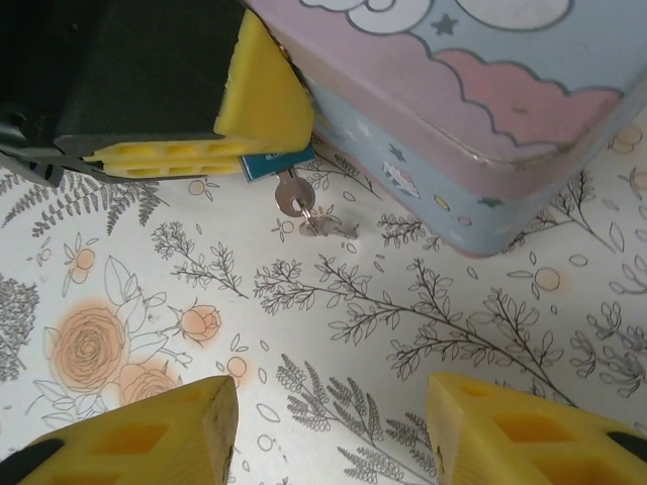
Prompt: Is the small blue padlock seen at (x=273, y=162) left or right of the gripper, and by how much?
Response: left: 18 millimeters

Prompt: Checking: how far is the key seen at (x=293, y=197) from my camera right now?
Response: about 144 millimeters

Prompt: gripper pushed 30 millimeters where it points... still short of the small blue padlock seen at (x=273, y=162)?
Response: yes

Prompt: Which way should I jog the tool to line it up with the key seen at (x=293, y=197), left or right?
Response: left

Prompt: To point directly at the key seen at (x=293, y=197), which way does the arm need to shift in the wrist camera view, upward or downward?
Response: up

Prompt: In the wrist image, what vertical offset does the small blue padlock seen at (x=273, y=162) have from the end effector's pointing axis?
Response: up: 41 millimeters

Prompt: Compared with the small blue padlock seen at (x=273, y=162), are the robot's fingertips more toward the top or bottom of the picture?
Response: bottom

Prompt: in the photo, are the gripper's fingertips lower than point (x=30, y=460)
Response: no

